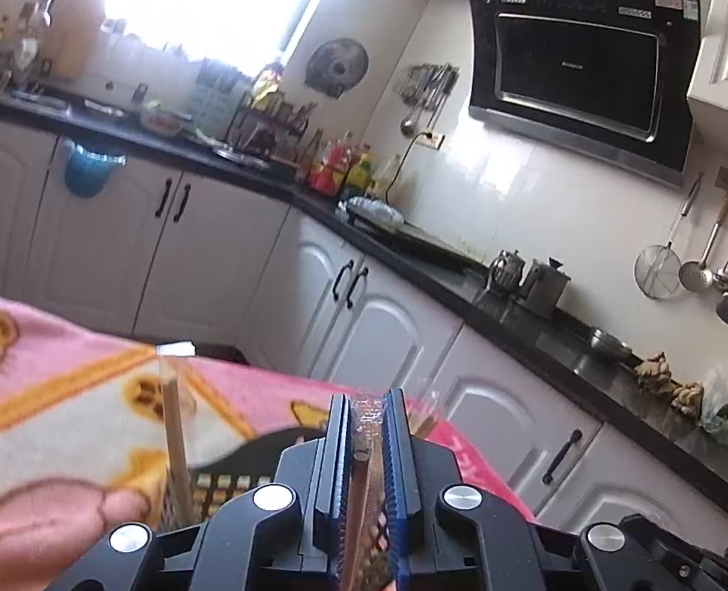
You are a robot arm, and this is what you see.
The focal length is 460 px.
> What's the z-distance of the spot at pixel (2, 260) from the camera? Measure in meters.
Depth: 1.054 meters.
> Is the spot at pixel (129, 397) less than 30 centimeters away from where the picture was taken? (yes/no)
No.
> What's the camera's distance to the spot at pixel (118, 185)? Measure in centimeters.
It's 118.9 centimeters away.
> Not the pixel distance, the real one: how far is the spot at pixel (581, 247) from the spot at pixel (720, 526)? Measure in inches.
The distance is about 39.7 inches.
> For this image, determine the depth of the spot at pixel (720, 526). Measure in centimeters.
Estimated at 53.8 centimeters.
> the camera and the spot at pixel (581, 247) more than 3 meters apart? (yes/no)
No.
